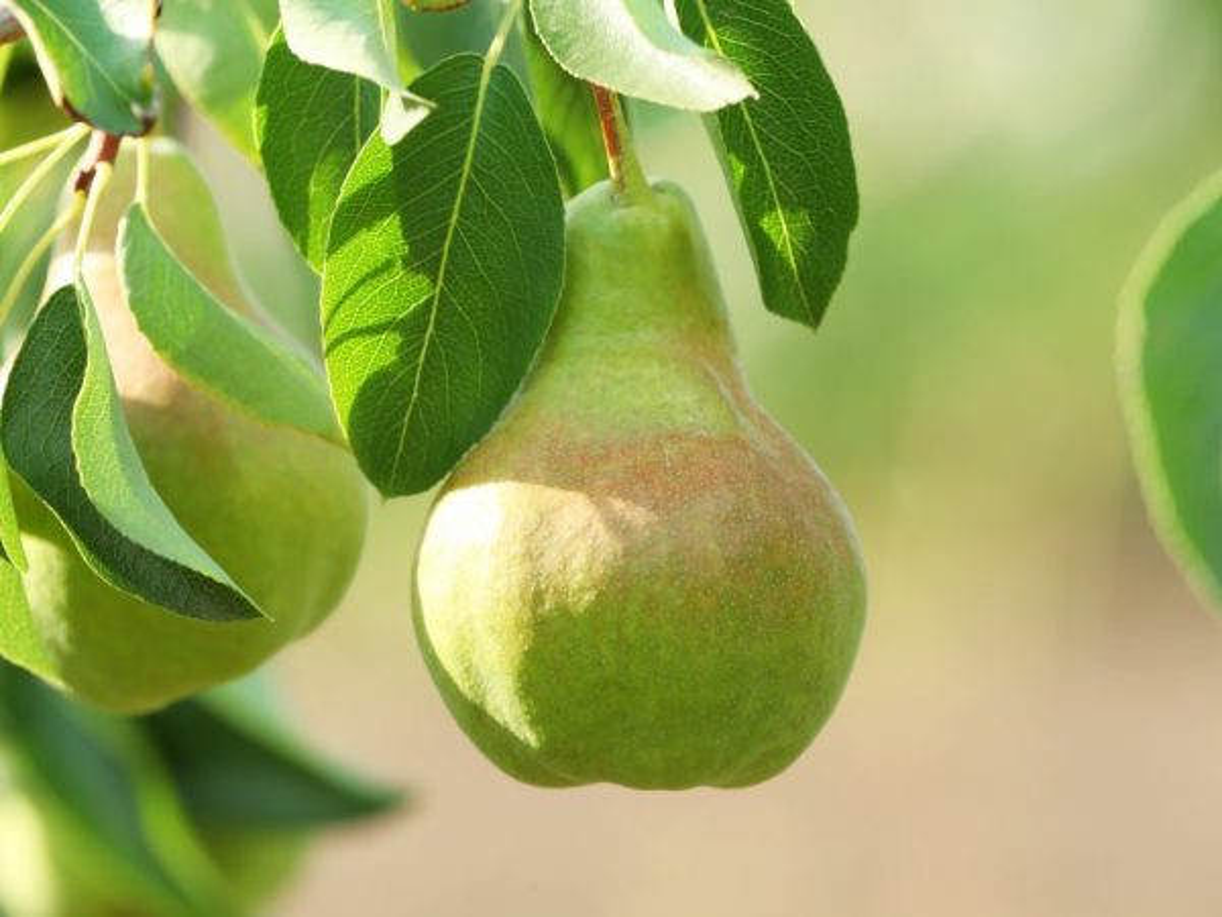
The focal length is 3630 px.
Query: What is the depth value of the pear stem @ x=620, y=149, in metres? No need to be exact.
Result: 0.61 metres.
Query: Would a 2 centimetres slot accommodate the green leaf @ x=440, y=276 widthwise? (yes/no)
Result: No.
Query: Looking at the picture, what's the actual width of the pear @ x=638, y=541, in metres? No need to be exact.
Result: 0.07 metres.
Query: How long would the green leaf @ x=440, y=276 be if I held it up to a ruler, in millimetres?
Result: 70 millimetres.
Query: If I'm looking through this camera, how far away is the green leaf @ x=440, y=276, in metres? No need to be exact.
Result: 0.58 metres.
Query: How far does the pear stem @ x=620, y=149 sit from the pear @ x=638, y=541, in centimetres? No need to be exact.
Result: 8 centimetres.
